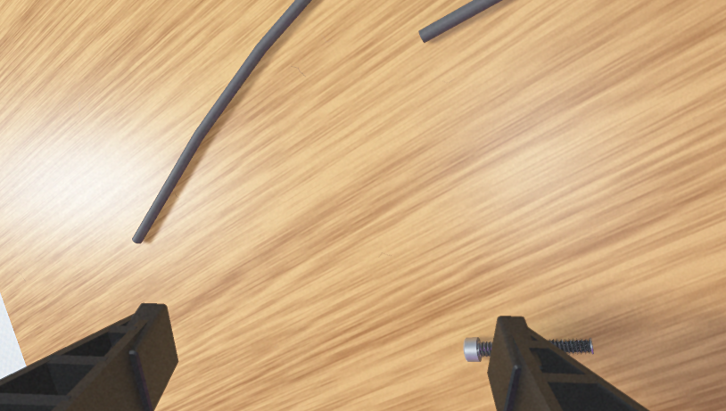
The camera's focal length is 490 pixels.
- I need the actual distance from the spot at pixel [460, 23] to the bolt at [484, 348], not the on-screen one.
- Approx. 10.5 cm
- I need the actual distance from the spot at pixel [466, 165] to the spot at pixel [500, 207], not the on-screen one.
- Approx. 1.7 cm
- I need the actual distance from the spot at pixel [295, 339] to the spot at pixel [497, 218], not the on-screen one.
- Approx. 9.0 cm
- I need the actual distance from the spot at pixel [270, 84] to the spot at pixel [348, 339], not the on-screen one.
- Approx. 10.1 cm
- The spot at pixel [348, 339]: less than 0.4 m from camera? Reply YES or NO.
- YES
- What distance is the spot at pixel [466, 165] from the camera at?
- Approx. 16.2 cm
